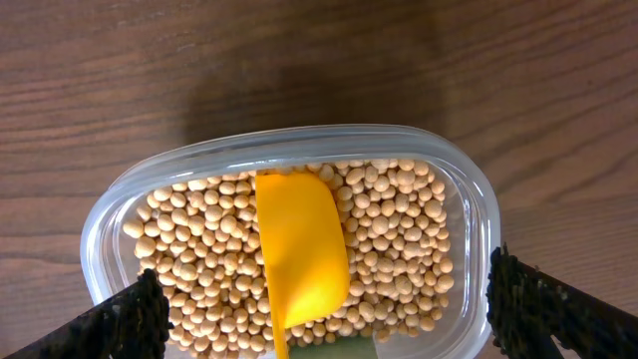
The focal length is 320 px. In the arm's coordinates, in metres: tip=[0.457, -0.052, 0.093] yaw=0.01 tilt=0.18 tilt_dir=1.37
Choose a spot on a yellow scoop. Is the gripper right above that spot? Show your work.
Yellow scoop: at (300, 227)
Going straight down, the gripper lands at: (312, 246)
Offset right in the image: about -0.005 m
Offset up in the image: about 0.007 m
Image right, in the arm's axes = (cos(yaw), sin(yaw)) = (cos(0.01), sin(0.01)) = (1.000, 0.010)
Image up, in the arm's axes = (-sin(yaw), cos(yaw)) = (-0.010, 1.000)
Move = offset right * image right + offset up * image up = -0.005 * (1.000, 0.010) + 0.007 * (-0.010, 1.000) = (-0.005, 0.007) m
Goal = tip + move = (0.457, -0.052) + (-0.005, 0.007) = (0.452, -0.045) m
Length of the move = sqrt((-0.005)^2 + 0.007^2) = 0.009 m
Lined up (within 0.02 m)? 0.009 < 0.02, so yes
